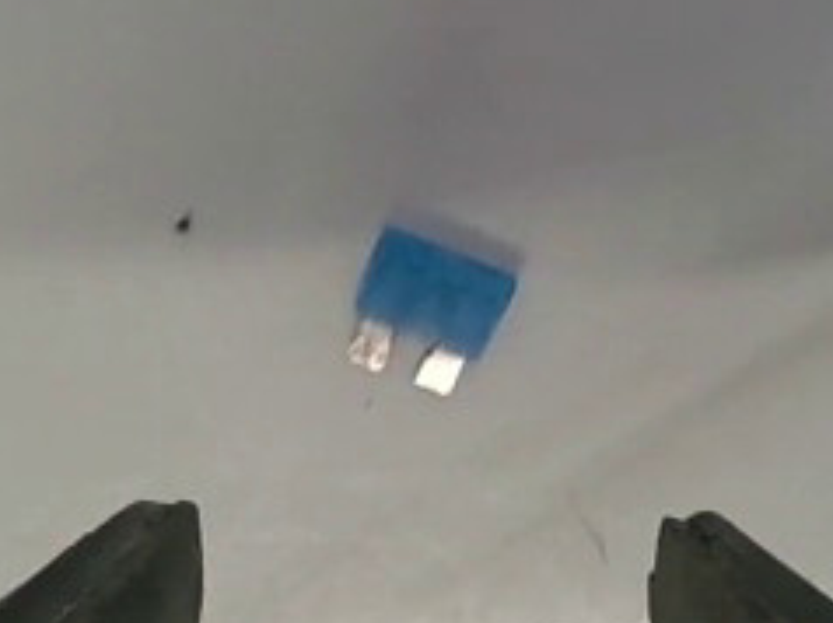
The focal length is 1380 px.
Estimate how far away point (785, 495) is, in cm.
19.0
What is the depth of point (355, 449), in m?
0.190
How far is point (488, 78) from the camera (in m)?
0.174
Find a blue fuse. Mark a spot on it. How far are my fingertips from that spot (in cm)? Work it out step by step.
Where the fingertips would meet: at (398, 540), depth: about 14.9 cm
Blue fuse: at (435, 295), depth: about 18.0 cm
Forward = object depth - fingertip depth = 18.0 - 14.9 = 3.1 cm
Right of the fingertips: about 0.4 cm
Down from the fingertips: about -2.8 cm
Distance = sqrt(forward^2 + right^2 + down^2) = sqrt(3.1^2 + 0.4^2 + (-2.8)^2) = 4.2 cm
